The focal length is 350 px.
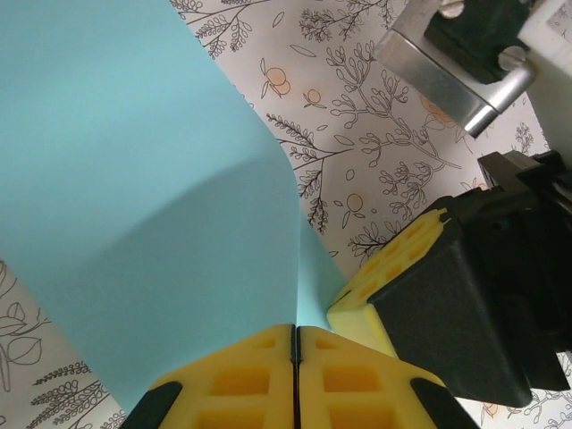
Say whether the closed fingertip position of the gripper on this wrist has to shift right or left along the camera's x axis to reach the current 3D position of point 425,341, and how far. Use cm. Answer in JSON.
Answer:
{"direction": "right", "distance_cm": 4.2}

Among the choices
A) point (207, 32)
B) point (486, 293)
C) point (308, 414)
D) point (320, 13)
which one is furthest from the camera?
point (320, 13)

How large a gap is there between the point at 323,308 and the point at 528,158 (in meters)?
0.099

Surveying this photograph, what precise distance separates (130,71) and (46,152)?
0.142 ft

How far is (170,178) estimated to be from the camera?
0.443 ft

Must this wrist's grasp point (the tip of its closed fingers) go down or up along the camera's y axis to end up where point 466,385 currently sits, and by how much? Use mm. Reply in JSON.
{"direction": "down", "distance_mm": 21}

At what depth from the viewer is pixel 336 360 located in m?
0.070

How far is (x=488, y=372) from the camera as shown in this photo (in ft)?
0.349

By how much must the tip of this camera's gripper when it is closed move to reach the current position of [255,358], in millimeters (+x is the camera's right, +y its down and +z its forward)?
(-9, -5, -22)

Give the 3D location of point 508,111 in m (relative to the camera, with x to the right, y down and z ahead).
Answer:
(0.148, -0.070, 0.232)

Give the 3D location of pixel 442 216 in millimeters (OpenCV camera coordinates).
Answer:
(55, 1, 123)

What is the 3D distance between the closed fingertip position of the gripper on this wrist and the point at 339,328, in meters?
0.053

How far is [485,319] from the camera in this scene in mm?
102

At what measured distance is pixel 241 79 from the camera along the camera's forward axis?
0.503 ft

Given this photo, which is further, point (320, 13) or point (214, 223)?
point (320, 13)

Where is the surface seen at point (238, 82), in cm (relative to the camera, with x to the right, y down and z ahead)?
(-2.2, -5.8, 15.2)

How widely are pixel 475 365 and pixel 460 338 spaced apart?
0.034 ft

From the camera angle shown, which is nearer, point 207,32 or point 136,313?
point 136,313

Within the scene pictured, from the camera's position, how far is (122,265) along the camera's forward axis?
124 millimetres

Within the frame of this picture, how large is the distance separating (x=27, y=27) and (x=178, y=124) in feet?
0.193

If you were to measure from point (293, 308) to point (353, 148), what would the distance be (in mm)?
83

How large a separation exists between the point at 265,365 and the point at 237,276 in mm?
72

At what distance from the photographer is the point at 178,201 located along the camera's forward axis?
0.443 ft

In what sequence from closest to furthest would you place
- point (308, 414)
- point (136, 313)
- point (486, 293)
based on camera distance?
point (308, 414)
point (486, 293)
point (136, 313)

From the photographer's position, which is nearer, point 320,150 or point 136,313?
point 136,313

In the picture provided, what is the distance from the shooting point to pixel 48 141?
4.72 inches

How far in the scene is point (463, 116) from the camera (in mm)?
93
